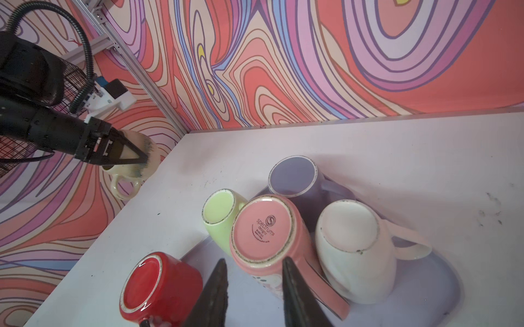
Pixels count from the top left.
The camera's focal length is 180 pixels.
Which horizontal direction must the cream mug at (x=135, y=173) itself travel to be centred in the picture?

Right

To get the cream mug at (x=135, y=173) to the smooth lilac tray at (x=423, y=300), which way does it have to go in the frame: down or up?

Down

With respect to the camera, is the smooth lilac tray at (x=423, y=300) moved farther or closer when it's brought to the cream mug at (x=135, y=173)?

Farther

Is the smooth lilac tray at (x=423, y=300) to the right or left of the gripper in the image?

Right

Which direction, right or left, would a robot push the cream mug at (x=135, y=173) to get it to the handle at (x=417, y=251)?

Right

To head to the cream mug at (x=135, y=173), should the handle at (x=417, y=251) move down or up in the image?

Up

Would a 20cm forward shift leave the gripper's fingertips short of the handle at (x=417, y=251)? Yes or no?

No

